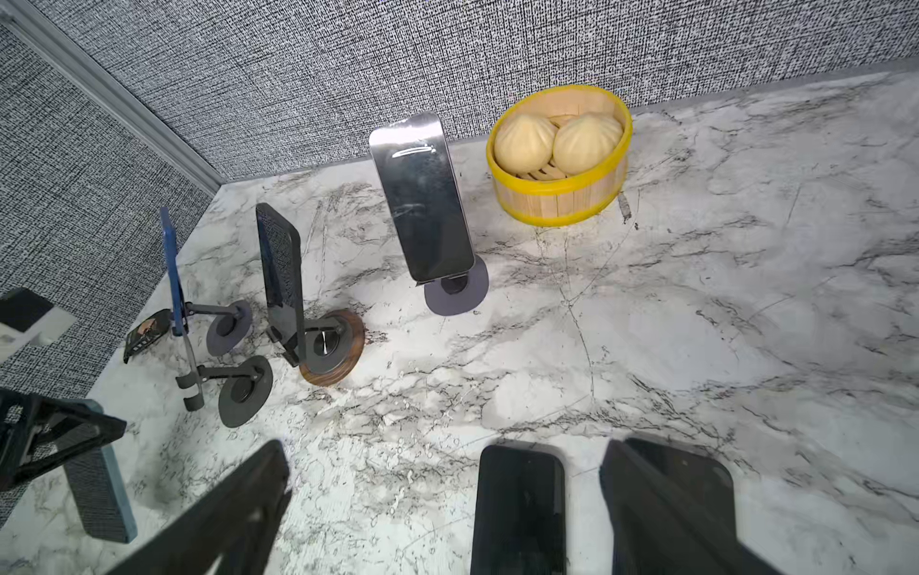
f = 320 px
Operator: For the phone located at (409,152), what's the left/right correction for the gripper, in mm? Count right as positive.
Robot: -38
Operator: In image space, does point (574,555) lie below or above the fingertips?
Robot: below
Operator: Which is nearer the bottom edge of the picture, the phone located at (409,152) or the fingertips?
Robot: the fingertips
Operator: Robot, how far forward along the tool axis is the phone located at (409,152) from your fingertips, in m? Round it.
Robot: 0.26
